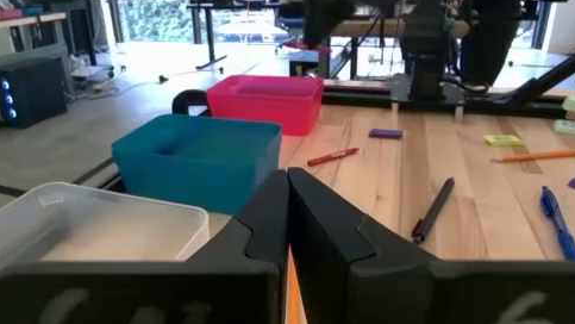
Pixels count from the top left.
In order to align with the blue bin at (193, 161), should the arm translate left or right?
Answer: Left
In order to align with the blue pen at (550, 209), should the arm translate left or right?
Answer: Right
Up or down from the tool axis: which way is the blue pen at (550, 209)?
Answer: Down
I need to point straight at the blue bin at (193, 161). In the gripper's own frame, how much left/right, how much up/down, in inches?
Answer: Left 2.8 in, down 5.0 in
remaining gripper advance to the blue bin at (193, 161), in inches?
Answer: 10.7 in
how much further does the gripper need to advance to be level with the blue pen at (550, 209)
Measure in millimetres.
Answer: 244 mm
